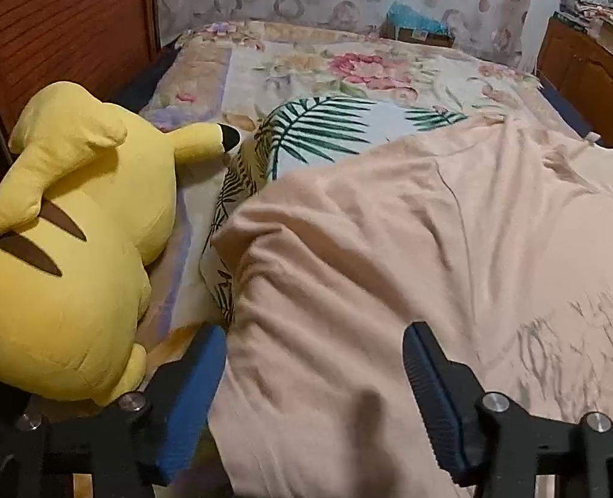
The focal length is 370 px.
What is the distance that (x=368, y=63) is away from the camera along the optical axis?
3.416 ft

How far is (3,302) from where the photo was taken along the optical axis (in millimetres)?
236

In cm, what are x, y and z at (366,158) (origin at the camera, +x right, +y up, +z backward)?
(3.9, 5.9, -23.8)

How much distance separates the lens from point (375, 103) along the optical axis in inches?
11.54

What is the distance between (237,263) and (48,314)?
202 millimetres

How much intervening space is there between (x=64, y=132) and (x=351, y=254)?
0.325 metres

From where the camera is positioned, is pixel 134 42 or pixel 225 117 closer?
pixel 225 117

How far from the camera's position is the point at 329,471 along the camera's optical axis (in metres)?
0.117

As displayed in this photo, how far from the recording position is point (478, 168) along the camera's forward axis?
0.231m

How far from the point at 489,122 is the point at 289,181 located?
0.622 feet

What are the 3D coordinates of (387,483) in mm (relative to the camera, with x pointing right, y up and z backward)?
(29, -85, -114)

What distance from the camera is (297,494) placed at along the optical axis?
4.35 inches

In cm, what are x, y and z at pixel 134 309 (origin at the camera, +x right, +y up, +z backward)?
(-18.4, -6.5, -36.6)

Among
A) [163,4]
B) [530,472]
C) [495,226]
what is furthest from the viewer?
[163,4]

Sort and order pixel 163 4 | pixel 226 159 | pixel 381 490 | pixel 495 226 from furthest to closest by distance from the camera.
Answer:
pixel 163 4 > pixel 226 159 > pixel 495 226 > pixel 381 490

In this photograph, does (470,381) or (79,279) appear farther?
(79,279)

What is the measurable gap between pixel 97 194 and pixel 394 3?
190.5cm

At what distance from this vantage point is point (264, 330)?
0.153m

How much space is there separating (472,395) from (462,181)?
17.4cm

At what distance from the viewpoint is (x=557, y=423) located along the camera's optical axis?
66mm

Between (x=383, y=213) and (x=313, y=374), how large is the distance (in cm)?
9.9

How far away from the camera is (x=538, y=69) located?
1803 millimetres

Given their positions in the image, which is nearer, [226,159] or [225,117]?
[226,159]
